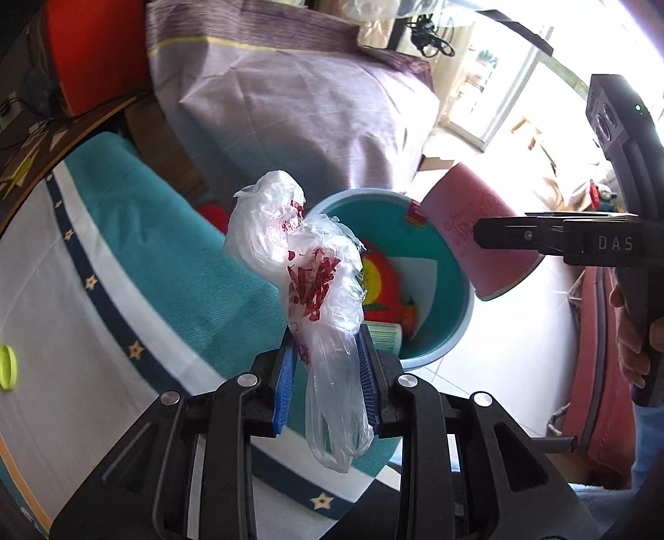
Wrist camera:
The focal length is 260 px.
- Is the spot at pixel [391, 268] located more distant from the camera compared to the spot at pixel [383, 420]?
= Yes.
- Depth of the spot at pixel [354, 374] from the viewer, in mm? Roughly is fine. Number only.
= 104
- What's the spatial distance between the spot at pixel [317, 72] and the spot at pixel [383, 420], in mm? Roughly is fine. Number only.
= 485
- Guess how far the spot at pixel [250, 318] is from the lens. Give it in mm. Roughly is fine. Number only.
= 180
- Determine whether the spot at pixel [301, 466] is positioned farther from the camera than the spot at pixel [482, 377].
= No.
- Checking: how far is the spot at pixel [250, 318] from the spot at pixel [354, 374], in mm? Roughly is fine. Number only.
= 102
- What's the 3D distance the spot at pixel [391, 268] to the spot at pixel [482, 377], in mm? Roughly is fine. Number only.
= 588
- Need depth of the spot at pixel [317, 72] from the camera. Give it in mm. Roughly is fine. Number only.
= 350
